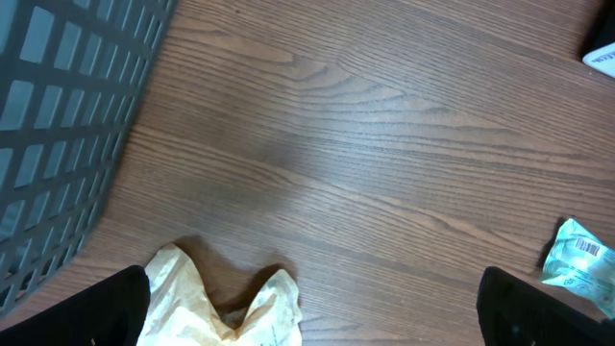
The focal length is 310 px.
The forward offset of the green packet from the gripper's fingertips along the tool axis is twenty-two centimetres.
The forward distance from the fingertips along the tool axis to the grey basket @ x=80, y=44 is thirteen centimetres.
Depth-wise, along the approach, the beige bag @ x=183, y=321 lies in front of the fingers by fourteen centimetres.
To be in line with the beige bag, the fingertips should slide thirteen centimetres to the left.
